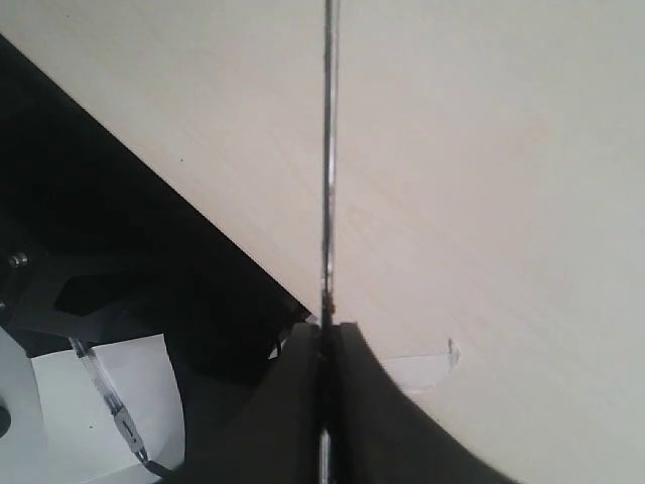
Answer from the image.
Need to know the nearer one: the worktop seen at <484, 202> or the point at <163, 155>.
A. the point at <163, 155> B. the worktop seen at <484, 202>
B. the worktop seen at <484, 202>
